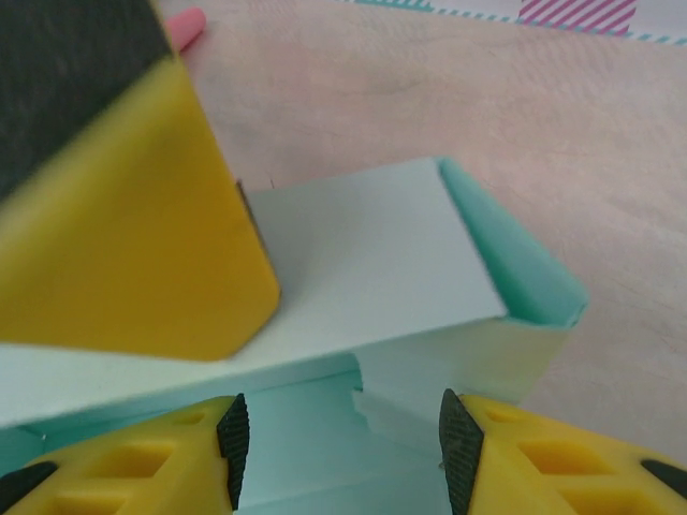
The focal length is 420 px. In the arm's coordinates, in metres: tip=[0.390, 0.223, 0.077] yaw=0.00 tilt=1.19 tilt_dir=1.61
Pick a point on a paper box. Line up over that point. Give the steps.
Paper box: pixel (327, 367)
Going straight down, the gripper lands at: (363, 491)
Gap right in the picture ≈ -0.012 m
Gap up in the picture ≈ 0.043 m
Picture right, in the arm's axes = (cos(yaw), sin(yaw)) = (cos(0.00), sin(0.00)) = (1.000, 0.000)
Picture up, in the arm's axes = (-sin(yaw), cos(yaw)) = (0.000, 1.000)
Move = gap right * picture right + gap up * picture up = -0.012 * (1.000, 0.000) + 0.043 * (0.000, 1.000) = (-0.012, 0.043) m
Goal = tip + move = (0.390, 0.223) + (-0.012, 0.043) = (0.378, 0.266) m
Length of the move = sqrt((-0.012)^2 + 0.043^2) = 0.045 m
Lined up already (within 0.02 m)? 0.045 >= 0.02, so no
